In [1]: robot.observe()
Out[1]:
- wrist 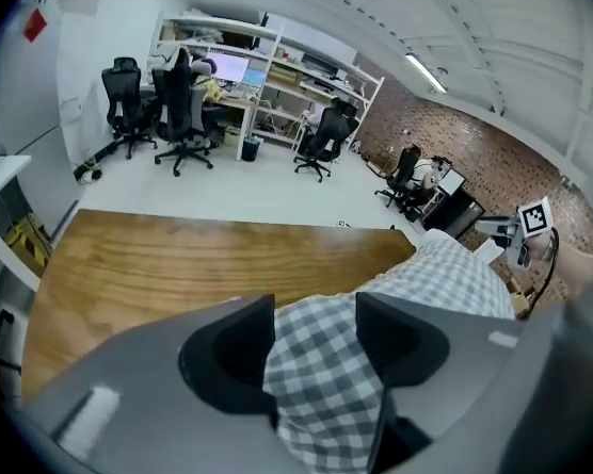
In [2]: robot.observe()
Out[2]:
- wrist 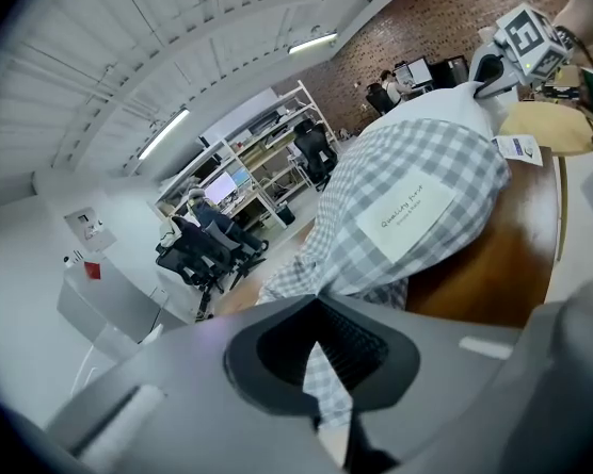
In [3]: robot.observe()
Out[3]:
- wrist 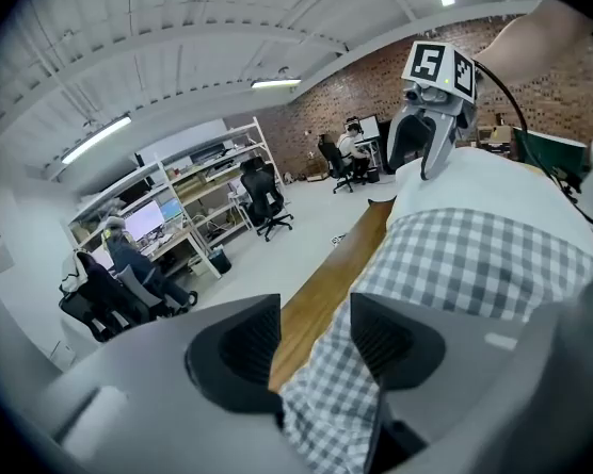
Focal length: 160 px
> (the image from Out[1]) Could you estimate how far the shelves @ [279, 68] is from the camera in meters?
1.61
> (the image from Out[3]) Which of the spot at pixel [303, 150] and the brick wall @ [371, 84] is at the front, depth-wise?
brick wall @ [371, 84]
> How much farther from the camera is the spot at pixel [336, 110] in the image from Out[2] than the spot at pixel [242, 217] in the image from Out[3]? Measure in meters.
1.14
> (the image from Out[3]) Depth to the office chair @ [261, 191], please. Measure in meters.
2.01
